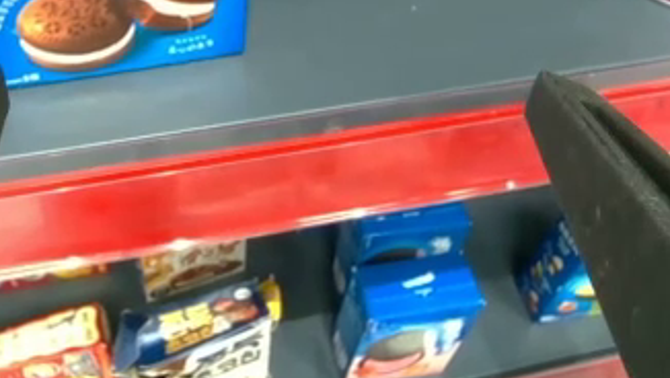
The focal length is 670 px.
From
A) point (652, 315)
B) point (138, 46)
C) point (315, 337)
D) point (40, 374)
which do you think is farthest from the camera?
point (315, 337)

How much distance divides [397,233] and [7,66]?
0.40 m

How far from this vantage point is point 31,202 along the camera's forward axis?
241mm

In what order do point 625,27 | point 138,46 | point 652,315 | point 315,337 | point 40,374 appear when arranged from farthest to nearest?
point 315,337 > point 40,374 > point 625,27 > point 138,46 > point 652,315

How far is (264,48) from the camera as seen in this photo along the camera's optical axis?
29.3 cm

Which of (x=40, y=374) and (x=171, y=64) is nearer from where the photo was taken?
(x=171, y=64)

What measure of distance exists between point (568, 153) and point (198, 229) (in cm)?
18.4

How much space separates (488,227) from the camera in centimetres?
75.0

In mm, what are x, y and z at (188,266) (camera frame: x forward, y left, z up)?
(610, 134, -70)

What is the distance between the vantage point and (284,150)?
26.7cm

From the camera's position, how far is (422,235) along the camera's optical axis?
0.60 m

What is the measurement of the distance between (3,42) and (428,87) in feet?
0.57

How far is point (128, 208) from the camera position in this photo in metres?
0.26

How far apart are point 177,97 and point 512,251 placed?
539 millimetres

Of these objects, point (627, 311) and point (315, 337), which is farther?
point (315, 337)

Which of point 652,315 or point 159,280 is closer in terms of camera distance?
point 652,315

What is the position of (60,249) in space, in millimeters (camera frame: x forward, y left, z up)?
(257, 109, -25)

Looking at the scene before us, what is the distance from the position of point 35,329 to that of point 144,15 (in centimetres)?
37.9

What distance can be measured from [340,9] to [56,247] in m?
0.17

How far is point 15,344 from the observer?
1.728ft

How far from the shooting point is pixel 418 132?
283mm

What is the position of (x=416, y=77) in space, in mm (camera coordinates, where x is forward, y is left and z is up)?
(294, -34, 48)

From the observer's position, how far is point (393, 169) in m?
0.29
